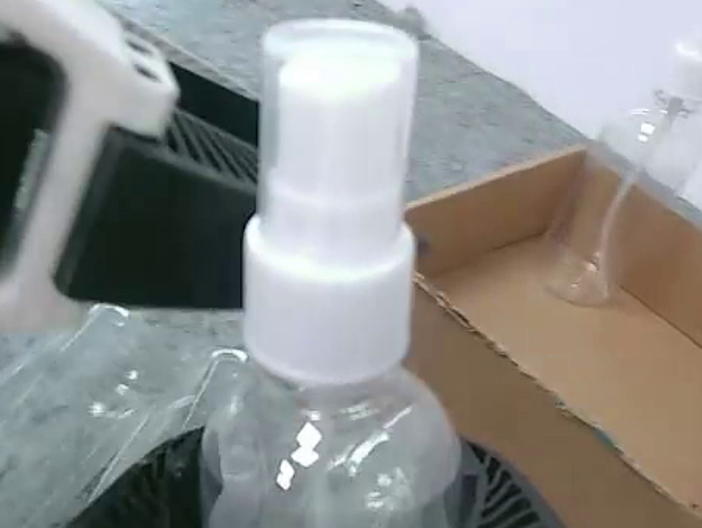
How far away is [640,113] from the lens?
31.1 cm

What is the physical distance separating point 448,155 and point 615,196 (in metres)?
0.14

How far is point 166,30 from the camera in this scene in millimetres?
473

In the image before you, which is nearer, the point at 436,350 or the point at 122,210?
the point at 122,210

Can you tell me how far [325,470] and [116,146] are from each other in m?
0.06

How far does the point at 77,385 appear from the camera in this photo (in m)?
0.25

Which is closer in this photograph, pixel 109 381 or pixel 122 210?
pixel 122 210

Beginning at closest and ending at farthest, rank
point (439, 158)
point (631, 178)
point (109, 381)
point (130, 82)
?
point (130, 82) < point (109, 381) < point (631, 178) < point (439, 158)

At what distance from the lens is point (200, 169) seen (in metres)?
0.09

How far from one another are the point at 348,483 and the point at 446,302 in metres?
0.15

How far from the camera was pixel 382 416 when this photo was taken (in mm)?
108

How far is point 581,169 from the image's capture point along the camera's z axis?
1.108 feet

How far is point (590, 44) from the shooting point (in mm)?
493

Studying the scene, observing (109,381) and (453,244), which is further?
(453,244)

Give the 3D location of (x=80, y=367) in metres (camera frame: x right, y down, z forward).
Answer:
(-0.099, 0.038, 0.252)

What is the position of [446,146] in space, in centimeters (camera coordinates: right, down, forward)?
(6.0, -7.3, 44.7)

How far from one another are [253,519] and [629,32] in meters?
0.45

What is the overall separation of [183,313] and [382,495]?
7.66 inches

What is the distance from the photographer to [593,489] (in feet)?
0.74

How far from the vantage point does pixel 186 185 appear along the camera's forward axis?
0.09 meters

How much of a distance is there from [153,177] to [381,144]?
29 mm

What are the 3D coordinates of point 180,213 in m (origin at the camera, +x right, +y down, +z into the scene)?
(-0.023, -0.007, 0.093)

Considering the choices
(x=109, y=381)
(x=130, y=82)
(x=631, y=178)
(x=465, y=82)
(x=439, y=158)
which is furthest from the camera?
(x=465, y=82)
